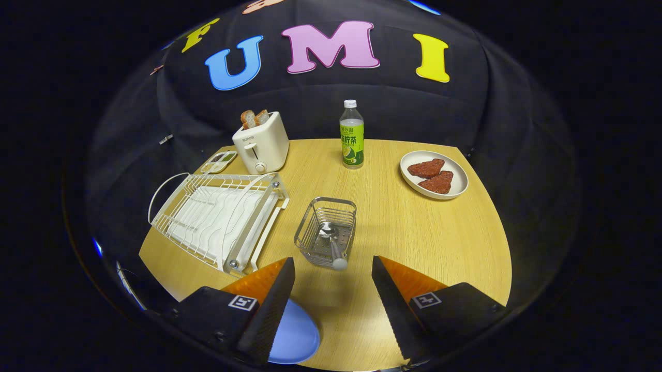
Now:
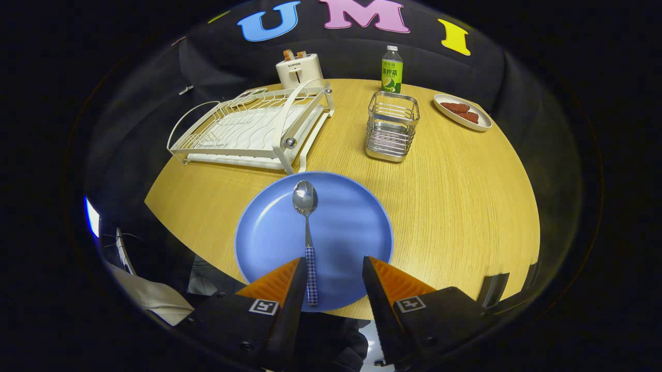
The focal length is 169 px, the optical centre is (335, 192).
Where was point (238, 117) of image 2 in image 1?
[207, 193]
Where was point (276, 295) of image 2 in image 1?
on the gripper
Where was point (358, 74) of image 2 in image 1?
[325, 131]
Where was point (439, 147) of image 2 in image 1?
[392, 241]
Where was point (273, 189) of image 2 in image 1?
hidden
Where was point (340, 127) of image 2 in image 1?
[291, 221]
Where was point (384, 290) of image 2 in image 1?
on the gripper
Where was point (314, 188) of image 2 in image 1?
hidden
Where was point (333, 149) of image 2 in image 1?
[282, 251]
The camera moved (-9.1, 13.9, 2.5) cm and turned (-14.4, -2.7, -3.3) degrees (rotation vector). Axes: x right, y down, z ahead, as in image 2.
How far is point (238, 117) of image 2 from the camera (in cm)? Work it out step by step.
Match in image 1: (207, 193)
Lens distortion: too large to triangulate
Depth: about 43.1 cm
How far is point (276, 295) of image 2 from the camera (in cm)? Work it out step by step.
Match in image 1: it moves with the camera, so can't triangulate
Depth: about 8.0 cm
